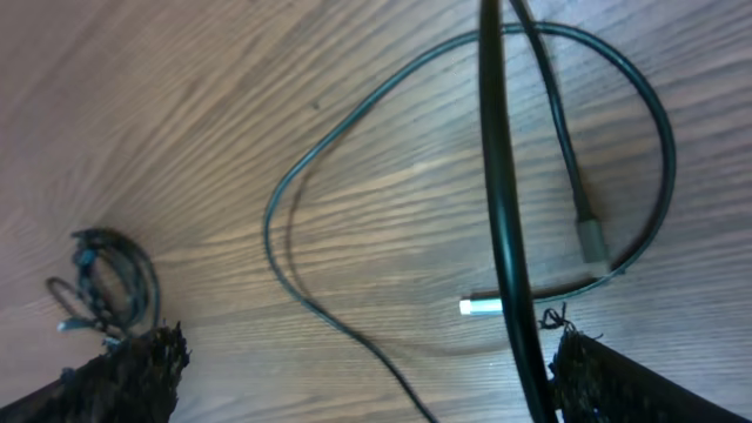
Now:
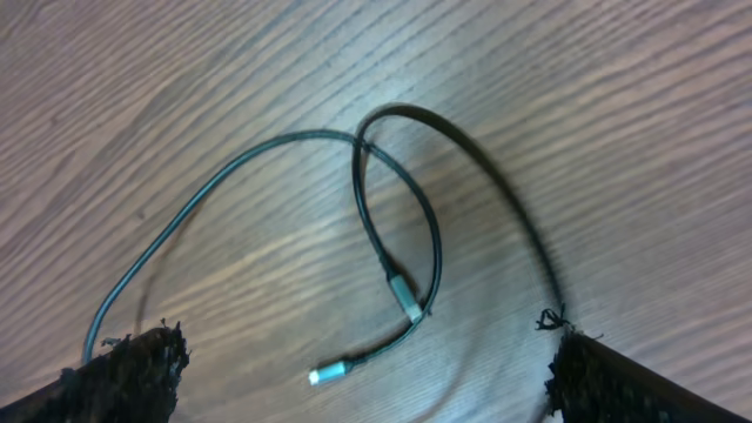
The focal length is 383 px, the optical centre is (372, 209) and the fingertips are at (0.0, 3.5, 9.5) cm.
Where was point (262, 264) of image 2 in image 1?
[431, 177]
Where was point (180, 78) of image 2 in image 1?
out of view
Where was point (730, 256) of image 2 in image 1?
out of view
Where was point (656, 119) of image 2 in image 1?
out of view
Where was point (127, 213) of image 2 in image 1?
[303, 101]
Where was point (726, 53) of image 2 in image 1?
out of view
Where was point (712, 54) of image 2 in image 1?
out of view
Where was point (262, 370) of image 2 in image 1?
[408, 286]
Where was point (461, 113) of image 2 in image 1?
out of view
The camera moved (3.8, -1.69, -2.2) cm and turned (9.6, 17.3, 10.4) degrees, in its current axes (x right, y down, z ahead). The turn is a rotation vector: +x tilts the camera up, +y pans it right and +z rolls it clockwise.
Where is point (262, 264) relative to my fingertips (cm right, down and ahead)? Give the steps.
In image 1: (431, 177)
Lens distortion: small
Without the rotation = (431, 177) rotated by (-9.6, -17.3, -10.4) degrees = (314, 242)
Parallax in x = 314 - 262 = 52 px
Pixels from centre = 314 - 372 = -58 px
Depth = (focal length × move right - pixels from centre × move ahead) / parallax = (383 × 3.8 - (-58) × (-2.2)) / 52 = (1455.4 - 127.6) / 52 = 1327.8 / 52 = 25.5 cm
Right of the camera = (x - centre x) × depth / focal length = (262 - 372) × 25.5 / 383 = -7.3 cm
Down from the camera = (y - centre y) × depth / focal length = (264 - 209) × 25.5 / 383 = 3.7 cm
From the fingertips = (right, down, depth) - fingertips = (-7.3, 3.7, 25.5) - (0.0, 3.5, 9.5) = (-7.3, 0.2, 16.0) cm
Between the fingers? no
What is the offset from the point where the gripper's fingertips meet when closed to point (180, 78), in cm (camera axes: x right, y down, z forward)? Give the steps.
In image 1: out of view, so can't triangulate
Depth ≈ 23.8 cm
Right of the camera ≈ -12.1 cm
Down from the camera ≈ -8.3 cm
From the fingertips = (right, down, depth) - fingertips = (-12.1, -8.3, 23.8) - (0.0, 3.5, 9.5) = (-12.1, -11.8, 14.3) cm
Between the fingers? no
